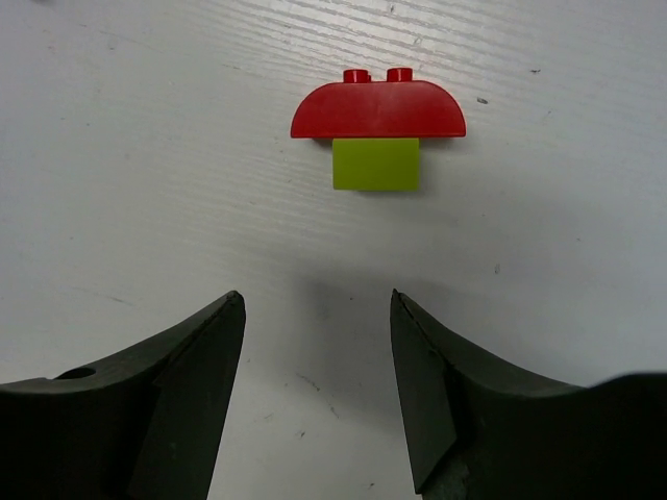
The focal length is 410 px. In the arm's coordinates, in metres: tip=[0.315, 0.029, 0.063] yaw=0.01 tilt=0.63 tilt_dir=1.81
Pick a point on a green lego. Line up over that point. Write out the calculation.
Green lego: at (367, 164)
Spot straight below the gripper: (337, 262)
Offset right in the image ≈ 0.015 m
Offset up in the image ≈ 0.048 m
Image right, in the arm's axes = (cos(yaw), sin(yaw)) = (cos(0.01), sin(0.01)) = (1.000, 0.010)
Image up, in the arm's axes = (-sin(yaw), cos(yaw)) = (-0.010, 1.000)
Move = offset right * image right + offset up * image up = 0.015 * (1.000, 0.010) + 0.048 * (-0.010, 1.000) = (0.015, 0.048) m
Goal = tip + move = (0.315, 0.029) + (0.015, 0.048) = (0.330, 0.077) m
Distance to move = sqrt(0.015^2 + 0.048^2) = 0.050 m
Already lined up (within 0.02 m)? 0.050 >= 0.02, so no
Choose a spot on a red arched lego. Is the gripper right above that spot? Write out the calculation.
Red arched lego: at (401, 106)
Spot straight below the gripper: (337, 262)
Offset right in the image ≈ 0.027 m
Offset up in the image ≈ 0.068 m
Image right, in the arm's axes = (cos(yaw), sin(yaw)) = (cos(0.01), sin(0.01)) = (1.000, 0.010)
Image up, in the arm's axes = (-sin(yaw), cos(yaw)) = (-0.010, 1.000)
Move = offset right * image right + offset up * image up = 0.027 * (1.000, 0.010) + 0.068 * (-0.010, 1.000) = (0.026, 0.068) m
Goal = tip + move = (0.315, 0.029) + (0.026, 0.068) = (0.341, 0.097) m
Distance to move = sqrt(0.026^2 + 0.068^2) = 0.073 m
Lined up (within 0.02 m)? 0.073 >= 0.02, so no
